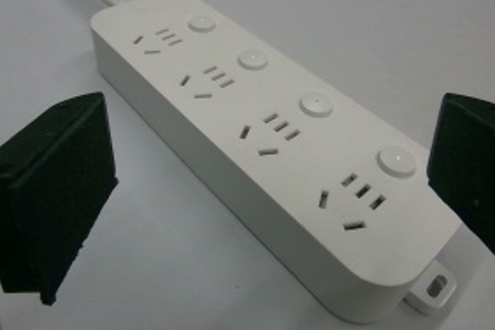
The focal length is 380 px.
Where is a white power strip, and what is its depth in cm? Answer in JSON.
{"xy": [308, 165], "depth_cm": 14.9}
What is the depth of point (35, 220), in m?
0.067
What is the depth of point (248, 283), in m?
0.145
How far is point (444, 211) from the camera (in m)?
0.138
